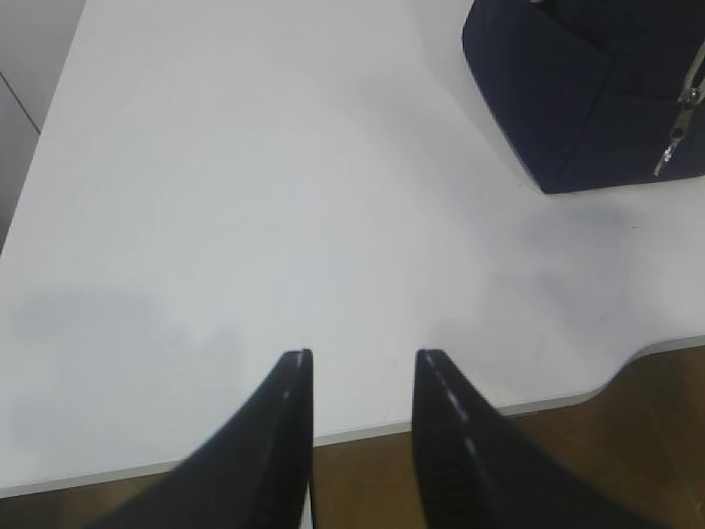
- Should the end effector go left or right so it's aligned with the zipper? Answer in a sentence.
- The answer is right.
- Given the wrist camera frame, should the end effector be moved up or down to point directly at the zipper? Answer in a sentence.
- Move the hand up.
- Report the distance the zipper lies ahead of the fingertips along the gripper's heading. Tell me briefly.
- 0.273 metres or so.
